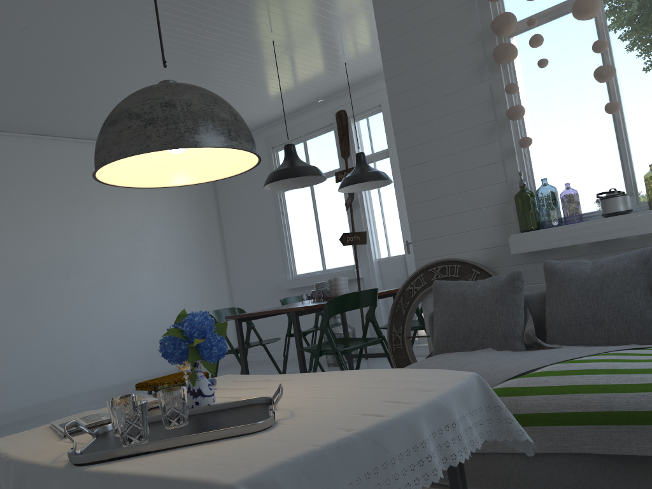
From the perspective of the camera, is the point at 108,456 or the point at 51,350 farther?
the point at 51,350

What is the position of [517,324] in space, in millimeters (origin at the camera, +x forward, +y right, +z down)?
(3329, 1128, 411)

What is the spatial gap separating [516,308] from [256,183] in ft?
20.8

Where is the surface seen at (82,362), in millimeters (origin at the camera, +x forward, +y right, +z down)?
(7659, -3304, 1463)

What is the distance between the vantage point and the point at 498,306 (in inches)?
134

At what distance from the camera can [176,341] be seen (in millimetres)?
1933

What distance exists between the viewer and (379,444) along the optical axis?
1485mm

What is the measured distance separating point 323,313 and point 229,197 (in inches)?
220

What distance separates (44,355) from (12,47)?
3.92 meters

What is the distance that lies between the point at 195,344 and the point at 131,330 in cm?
685

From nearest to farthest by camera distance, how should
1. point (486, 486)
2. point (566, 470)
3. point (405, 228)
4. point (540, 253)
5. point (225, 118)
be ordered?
point (225, 118) < point (566, 470) < point (486, 486) < point (540, 253) < point (405, 228)

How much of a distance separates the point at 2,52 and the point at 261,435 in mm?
5239

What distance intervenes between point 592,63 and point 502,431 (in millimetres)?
2733

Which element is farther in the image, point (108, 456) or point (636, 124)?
point (636, 124)

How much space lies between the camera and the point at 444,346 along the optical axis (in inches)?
141

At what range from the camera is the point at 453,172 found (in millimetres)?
4242

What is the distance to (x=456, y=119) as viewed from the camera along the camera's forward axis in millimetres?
4191

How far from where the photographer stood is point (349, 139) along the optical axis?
7804 millimetres

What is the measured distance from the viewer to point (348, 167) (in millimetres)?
7839

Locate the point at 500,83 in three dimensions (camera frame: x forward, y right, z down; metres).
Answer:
(3.95, 1.22, -1.20)

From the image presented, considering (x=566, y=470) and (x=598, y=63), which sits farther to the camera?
(x=598, y=63)

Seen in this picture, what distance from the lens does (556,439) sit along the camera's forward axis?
2394mm

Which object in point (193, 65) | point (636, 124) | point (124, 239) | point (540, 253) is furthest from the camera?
point (124, 239)
